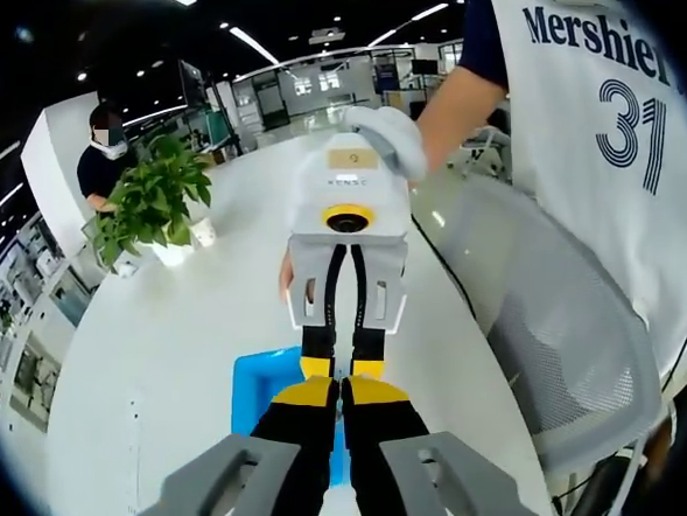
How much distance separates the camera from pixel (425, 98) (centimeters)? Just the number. 391.4
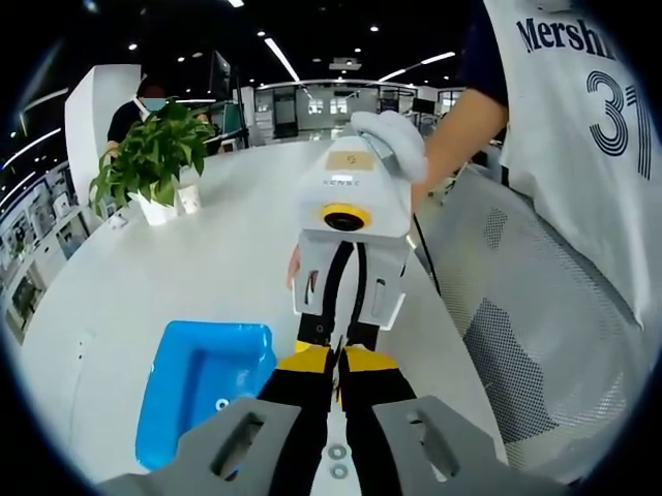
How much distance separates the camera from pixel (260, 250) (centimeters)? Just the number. 36.8
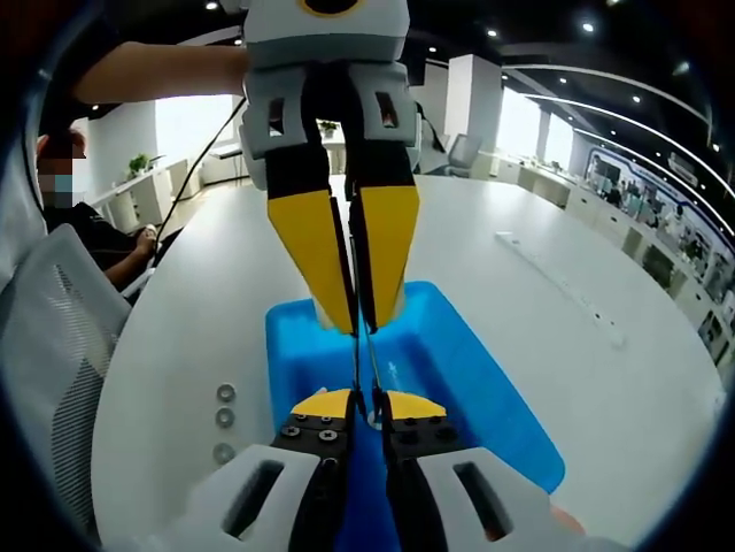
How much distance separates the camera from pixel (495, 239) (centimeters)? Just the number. 37.5
